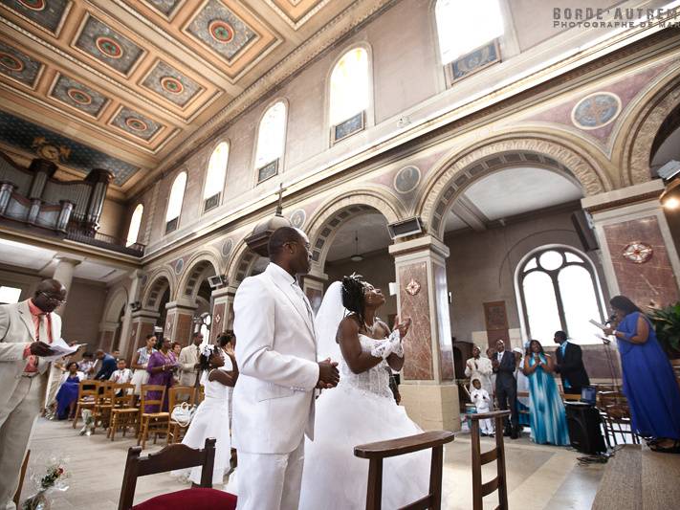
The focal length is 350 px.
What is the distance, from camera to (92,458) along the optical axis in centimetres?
431

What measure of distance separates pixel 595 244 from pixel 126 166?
680 inches

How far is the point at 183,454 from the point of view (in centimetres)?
152

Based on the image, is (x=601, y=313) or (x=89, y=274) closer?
(x=601, y=313)

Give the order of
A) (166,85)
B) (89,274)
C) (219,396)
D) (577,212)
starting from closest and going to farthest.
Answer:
(219,396) < (577,212) < (166,85) < (89,274)

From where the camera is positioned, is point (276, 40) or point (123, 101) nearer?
point (276, 40)

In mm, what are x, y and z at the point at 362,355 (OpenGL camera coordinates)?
(137, -604, -2137)

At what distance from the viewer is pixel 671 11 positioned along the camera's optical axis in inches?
189

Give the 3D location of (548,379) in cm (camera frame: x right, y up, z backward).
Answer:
(303, -181, -520)

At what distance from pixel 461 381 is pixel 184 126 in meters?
12.8

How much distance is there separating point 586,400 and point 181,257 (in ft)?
38.2

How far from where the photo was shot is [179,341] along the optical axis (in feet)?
36.5

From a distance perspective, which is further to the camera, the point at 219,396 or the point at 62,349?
the point at 219,396

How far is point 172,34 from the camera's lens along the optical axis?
1003 centimetres

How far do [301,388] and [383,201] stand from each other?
19.8 feet

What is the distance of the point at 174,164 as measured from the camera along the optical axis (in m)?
14.6

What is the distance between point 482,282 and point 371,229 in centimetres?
375

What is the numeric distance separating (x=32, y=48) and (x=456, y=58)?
39.8 feet

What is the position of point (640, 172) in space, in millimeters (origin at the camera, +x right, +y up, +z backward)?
(3838, 1051, -4587)

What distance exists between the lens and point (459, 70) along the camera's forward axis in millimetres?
6885

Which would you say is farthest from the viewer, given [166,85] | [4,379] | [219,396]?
[166,85]

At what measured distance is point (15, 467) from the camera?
245 cm

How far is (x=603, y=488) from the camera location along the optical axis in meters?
2.43
